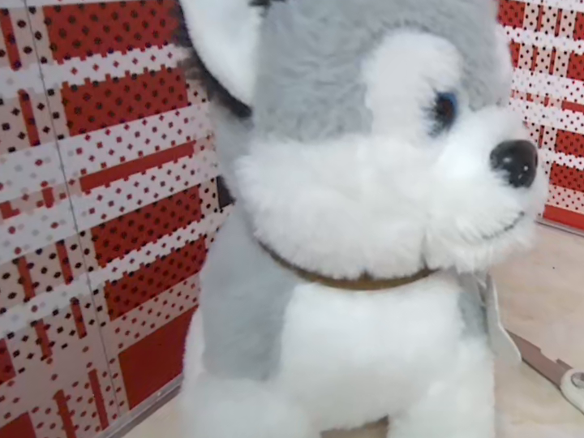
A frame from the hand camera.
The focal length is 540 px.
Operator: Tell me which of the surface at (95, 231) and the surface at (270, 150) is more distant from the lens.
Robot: The surface at (95, 231).
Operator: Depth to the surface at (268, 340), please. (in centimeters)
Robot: 21 cm.
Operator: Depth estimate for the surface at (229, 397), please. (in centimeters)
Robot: 22 cm.
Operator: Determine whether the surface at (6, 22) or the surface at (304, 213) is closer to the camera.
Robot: The surface at (304, 213).
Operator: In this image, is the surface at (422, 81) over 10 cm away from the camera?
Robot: Yes.
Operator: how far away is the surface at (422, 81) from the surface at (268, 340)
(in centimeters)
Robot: 10 cm.
